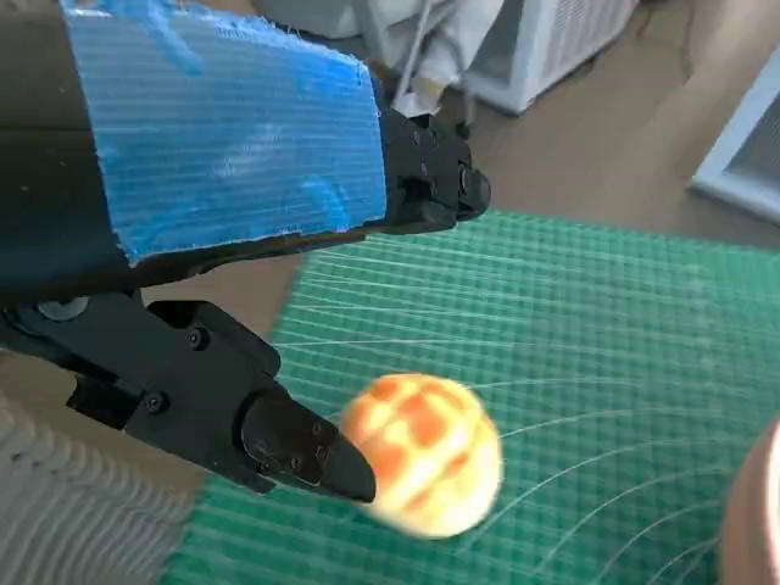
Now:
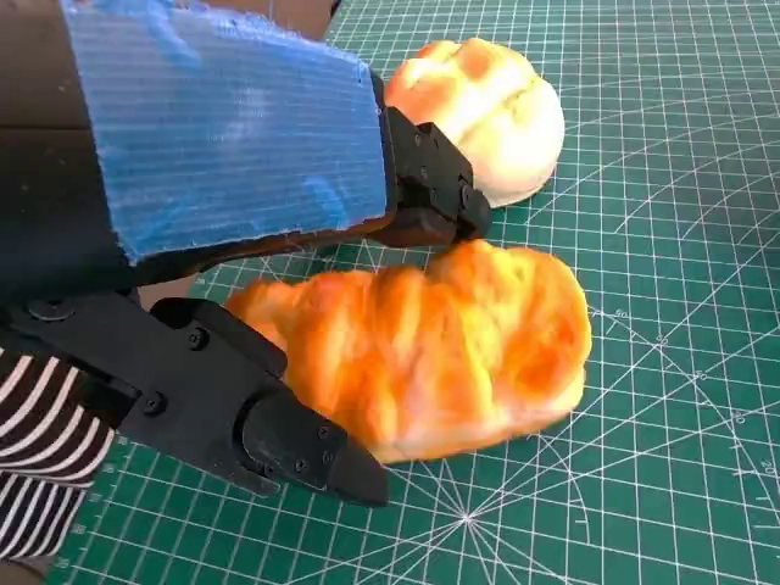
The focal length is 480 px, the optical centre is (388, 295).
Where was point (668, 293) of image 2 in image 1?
out of view
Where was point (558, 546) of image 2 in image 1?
out of view
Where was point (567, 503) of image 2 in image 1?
out of view
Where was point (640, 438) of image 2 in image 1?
out of view
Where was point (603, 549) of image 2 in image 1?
out of view
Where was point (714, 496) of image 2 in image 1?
out of view
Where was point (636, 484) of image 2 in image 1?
out of view
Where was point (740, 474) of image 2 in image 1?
out of view
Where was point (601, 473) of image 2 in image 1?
out of view
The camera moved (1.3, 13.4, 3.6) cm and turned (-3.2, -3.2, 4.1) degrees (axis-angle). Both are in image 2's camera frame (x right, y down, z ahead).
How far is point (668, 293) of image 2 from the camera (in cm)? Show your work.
In image 1: out of view, so can't triangulate
Depth by eye ≈ 16.9 cm
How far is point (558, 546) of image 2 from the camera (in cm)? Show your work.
In image 1: out of view, so can't triangulate
Depth by eye ≈ 13.2 cm
